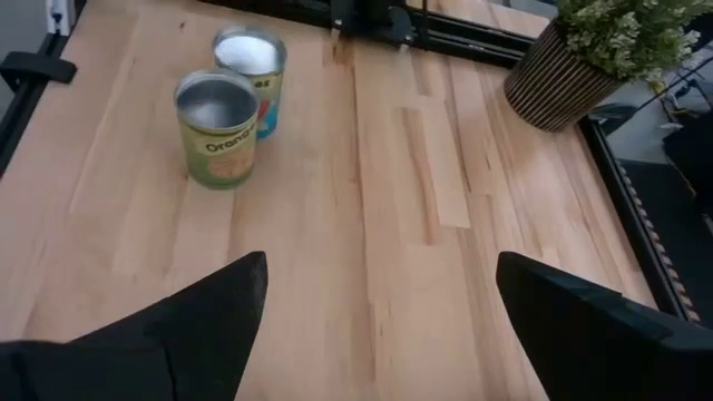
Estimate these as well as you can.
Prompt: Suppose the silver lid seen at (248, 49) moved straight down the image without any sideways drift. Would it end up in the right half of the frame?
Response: no

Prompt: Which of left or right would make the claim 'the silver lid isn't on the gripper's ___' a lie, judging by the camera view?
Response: left

